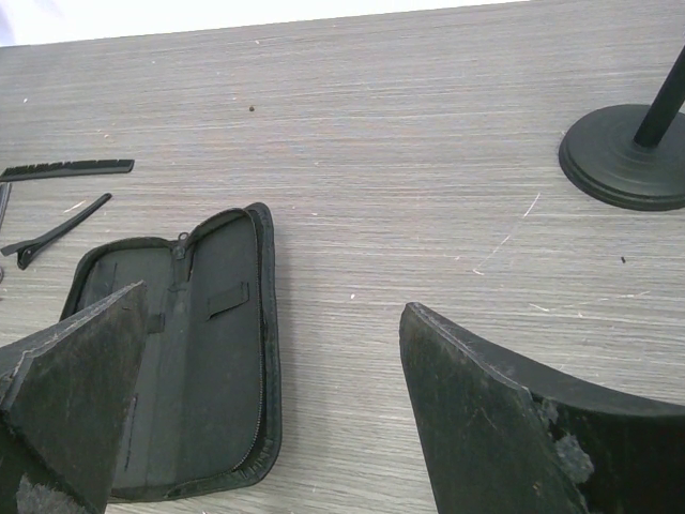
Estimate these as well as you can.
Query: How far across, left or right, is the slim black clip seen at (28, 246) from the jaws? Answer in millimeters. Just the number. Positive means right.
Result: -236
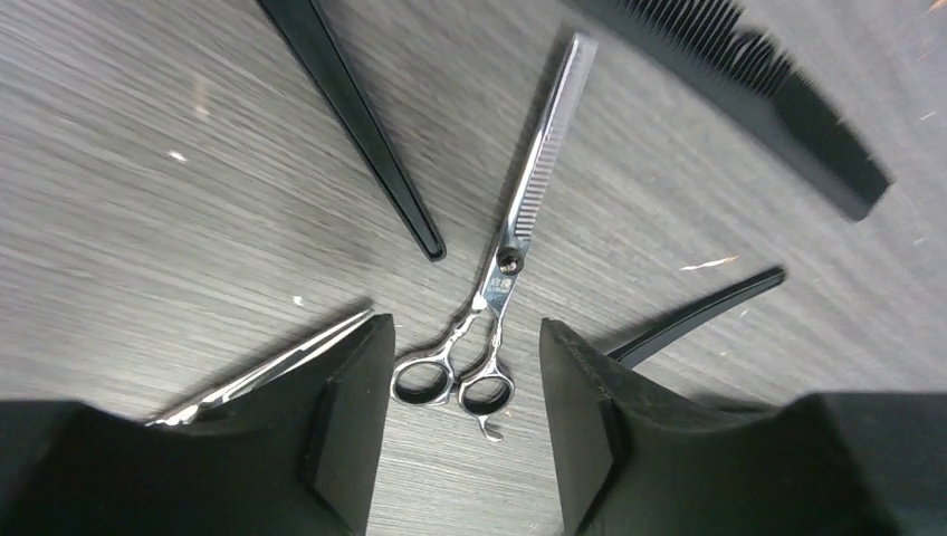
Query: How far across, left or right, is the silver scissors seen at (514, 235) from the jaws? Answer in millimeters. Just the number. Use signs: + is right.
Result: 17
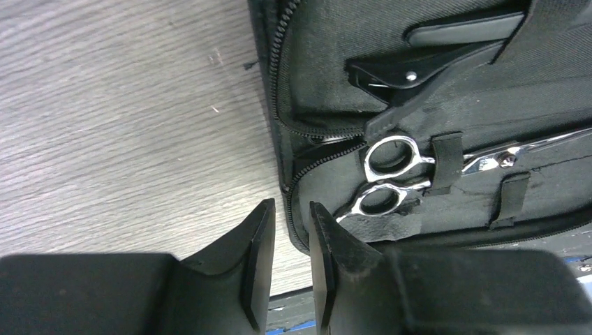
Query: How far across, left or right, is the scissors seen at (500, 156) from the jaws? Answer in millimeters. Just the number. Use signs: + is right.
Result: 110
